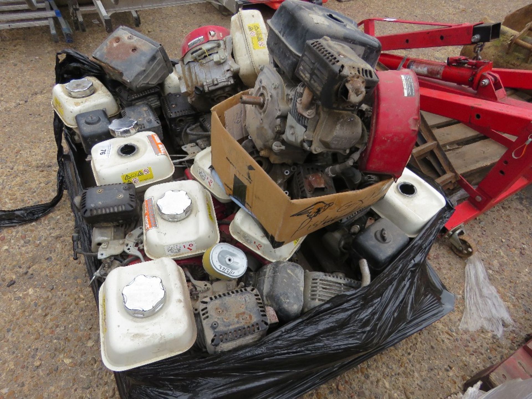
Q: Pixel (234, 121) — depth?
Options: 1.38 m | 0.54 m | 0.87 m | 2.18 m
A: 1.38 m
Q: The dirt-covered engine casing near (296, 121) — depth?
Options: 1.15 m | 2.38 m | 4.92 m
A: 1.15 m
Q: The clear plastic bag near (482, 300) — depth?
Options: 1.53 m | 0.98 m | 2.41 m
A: 1.53 m
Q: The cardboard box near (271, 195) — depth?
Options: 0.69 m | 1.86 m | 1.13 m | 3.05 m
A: 1.13 m
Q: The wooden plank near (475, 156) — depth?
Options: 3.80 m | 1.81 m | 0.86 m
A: 1.81 m
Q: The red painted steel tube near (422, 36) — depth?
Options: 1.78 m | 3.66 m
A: 1.78 m
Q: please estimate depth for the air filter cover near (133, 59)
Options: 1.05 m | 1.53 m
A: 1.53 m
